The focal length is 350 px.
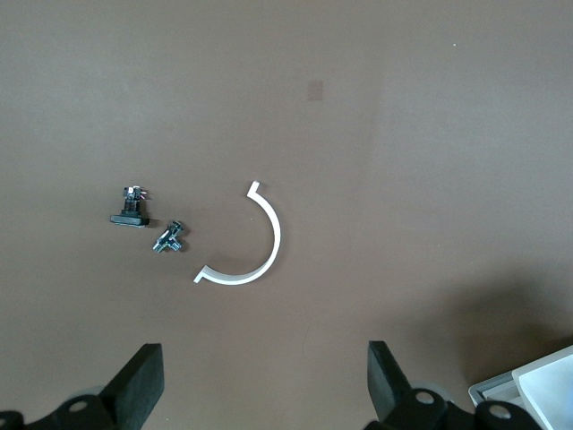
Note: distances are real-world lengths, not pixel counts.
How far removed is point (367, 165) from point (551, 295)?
375 mm

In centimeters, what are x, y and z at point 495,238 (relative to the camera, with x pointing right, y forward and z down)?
(33.3, 55.6, 3.2)

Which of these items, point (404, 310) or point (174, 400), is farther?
point (174, 400)

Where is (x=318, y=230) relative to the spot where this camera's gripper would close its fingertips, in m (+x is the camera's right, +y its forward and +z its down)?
(0.057, 0.402, -0.043)

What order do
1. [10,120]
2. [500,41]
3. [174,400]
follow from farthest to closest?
[174,400], [10,120], [500,41]

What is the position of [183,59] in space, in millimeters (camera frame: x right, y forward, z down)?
(-161, 528, -244)

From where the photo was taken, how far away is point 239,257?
0.580m

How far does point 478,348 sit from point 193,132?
598 millimetres

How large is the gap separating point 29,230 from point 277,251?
42.5 centimetres

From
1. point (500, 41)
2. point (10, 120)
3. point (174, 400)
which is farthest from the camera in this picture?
point (174, 400)

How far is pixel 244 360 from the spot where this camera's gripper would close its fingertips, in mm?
492

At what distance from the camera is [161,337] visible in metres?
0.613

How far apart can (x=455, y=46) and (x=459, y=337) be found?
0.466m

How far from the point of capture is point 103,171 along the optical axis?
0.564m

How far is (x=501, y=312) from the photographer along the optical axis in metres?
0.577

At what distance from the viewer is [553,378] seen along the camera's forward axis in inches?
20.21

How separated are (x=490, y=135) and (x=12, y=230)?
2.622ft

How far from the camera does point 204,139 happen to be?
548 millimetres

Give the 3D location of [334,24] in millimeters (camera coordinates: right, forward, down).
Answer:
(67, 510, -287)

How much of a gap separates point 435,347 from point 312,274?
24.9 cm

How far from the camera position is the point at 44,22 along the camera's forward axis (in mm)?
527

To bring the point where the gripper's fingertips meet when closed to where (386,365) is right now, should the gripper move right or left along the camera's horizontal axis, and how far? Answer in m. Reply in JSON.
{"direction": "right", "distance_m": 0.045}

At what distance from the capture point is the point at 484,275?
567 millimetres

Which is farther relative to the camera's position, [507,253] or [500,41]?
[507,253]

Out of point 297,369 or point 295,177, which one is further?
point 297,369

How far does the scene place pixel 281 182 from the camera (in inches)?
21.83

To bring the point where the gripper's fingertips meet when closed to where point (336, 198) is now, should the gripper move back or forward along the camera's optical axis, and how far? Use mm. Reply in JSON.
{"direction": "forward", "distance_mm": 391}
